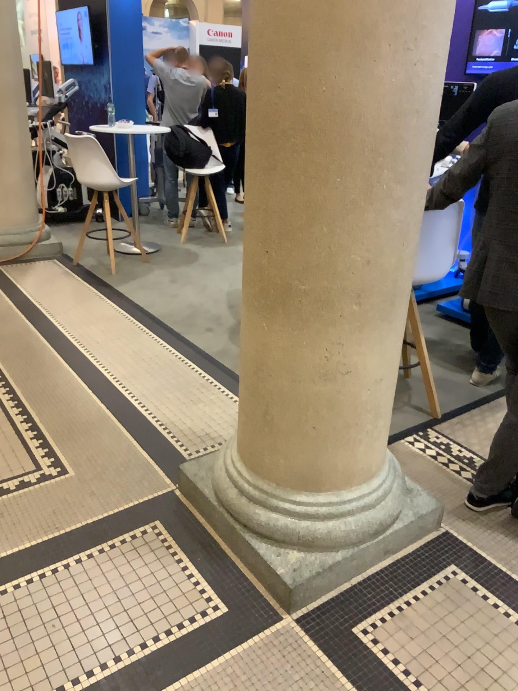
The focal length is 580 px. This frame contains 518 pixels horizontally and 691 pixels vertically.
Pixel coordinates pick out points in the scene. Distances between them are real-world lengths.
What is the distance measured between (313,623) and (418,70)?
156 cm

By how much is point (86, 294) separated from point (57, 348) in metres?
1.00

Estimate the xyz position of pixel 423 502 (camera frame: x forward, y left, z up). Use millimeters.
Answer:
(2121, -600, -582)

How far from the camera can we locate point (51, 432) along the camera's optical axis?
2611 mm

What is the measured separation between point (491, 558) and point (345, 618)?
609 mm

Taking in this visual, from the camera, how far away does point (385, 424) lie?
75.9 inches

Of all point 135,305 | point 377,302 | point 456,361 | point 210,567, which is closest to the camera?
point 377,302

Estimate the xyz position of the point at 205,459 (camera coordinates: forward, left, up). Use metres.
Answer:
(2.26, 0.22, -0.45)

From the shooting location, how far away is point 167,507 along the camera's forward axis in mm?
2191

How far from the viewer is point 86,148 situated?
14.9 ft

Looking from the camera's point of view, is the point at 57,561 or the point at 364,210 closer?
the point at 364,210

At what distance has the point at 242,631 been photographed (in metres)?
1.70

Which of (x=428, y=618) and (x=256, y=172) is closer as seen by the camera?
(x=256, y=172)

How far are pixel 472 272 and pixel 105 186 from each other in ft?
11.2

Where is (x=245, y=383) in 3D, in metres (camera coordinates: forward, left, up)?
(1.86, 0.05, -0.13)

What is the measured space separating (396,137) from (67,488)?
1750 millimetres

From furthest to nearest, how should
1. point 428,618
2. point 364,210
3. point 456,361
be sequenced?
point 456,361 > point 428,618 > point 364,210

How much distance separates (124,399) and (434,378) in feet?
5.66

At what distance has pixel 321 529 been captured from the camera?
1.86 meters

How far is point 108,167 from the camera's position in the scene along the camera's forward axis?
4.59 m

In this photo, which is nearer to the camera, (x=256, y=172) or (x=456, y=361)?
(x=256, y=172)

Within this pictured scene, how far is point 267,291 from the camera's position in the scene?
1.68 metres

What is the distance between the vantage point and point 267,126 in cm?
151
